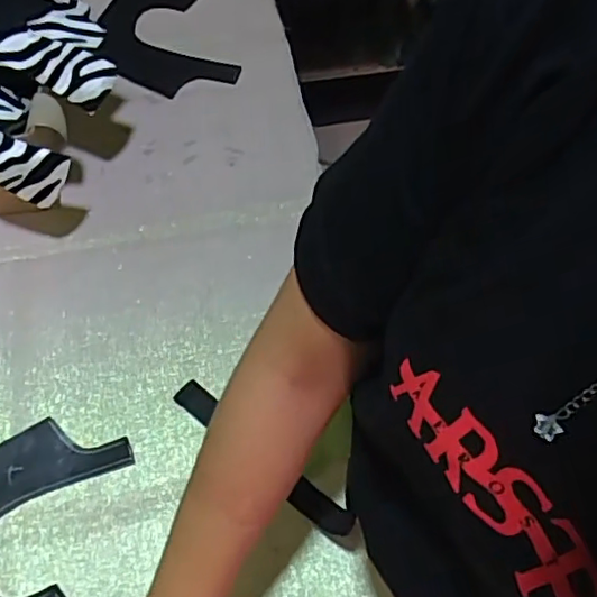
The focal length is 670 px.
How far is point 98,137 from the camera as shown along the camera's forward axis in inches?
27.88

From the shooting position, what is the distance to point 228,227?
67.7 cm

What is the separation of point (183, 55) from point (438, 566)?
64.2 centimetres

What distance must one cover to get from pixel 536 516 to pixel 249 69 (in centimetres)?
64.1

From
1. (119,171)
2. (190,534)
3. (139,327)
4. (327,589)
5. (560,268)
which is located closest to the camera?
(560,268)

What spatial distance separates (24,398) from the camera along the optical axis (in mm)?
588

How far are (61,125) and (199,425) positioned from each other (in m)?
0.307

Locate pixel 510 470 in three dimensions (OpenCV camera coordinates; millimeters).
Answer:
(77, 63, 244)

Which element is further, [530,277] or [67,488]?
[67,488]

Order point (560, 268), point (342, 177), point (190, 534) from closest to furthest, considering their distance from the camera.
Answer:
point (560, 268)
point (342, 177)
point (190, 534)

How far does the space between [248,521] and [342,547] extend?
0.585 ft

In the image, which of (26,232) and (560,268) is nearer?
(560,268)

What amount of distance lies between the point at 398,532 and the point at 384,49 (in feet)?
4.064

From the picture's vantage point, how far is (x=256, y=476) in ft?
1.290

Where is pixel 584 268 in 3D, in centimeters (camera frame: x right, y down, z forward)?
(9.9, -1.0, 23.2)

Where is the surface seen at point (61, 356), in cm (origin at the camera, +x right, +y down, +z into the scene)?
(-21.7, 5.3, 60.8)

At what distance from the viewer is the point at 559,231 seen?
229mm

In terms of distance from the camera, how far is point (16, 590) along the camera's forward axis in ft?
1.701

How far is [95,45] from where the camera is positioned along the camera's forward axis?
0.620m

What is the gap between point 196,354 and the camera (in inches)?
24.33

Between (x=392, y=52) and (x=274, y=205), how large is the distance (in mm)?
886

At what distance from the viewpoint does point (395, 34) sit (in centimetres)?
135.8

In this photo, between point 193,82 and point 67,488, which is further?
point 193,82
